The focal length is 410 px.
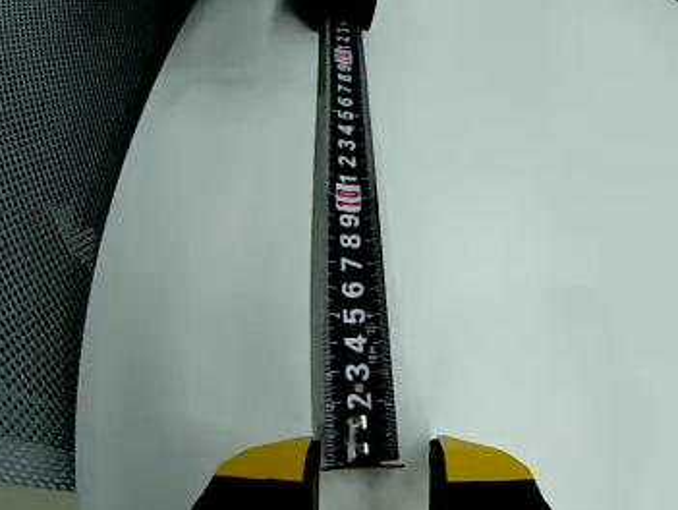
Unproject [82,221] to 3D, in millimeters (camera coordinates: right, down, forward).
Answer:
(-132, -15, 180)

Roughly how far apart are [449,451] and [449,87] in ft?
0.58

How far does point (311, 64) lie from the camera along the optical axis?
209 mm

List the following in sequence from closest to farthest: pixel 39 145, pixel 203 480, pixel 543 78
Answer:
pixel 203 480, pixel 39 145, pixel 543 78

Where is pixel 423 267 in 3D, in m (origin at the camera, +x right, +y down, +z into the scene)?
(0.033, 0.005, 0.157)

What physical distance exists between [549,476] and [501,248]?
0.308 ft

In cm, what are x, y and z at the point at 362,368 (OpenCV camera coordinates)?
(0.7, 3.8, 13.4)

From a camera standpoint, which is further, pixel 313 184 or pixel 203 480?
pixel 313 184

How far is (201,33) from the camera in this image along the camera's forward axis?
9.06 inches

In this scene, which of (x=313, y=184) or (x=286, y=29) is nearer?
(x=313, y=184)

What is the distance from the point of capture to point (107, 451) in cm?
13.1

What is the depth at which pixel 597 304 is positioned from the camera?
0.478 ft

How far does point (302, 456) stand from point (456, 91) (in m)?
0.18

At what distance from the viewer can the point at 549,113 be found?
0.19 metres

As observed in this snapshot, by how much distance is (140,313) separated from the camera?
0.508ft

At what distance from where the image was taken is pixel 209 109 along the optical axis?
0.20 meters

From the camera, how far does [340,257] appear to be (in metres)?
0.15

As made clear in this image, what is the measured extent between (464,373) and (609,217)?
0.341ft

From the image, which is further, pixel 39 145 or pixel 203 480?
pixel 39 145

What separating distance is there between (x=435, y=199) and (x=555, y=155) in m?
0.07

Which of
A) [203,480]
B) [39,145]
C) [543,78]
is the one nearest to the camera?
[203,480]

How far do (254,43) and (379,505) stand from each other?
0.800ft

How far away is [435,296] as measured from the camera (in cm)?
15.2
